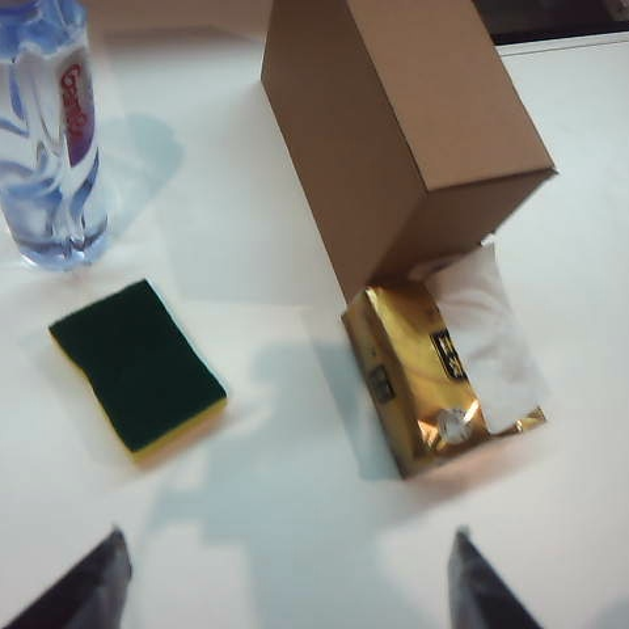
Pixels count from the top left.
How long is a straight line from the fingertips to the box at column 417, row 150? Use cm. I estimate 27.4 cm.
How deep is the tissue pack at column 426, row 400 relative to the fingertips, in the gripper's pointing direction? Use cm. 26.1 cm forward.
Fingertips to the sponge, what's the distance? Use cm. Approximately 31.5 cm.
Is the gripper more to the left than the tissue pack at column 426, row 400 is? yes
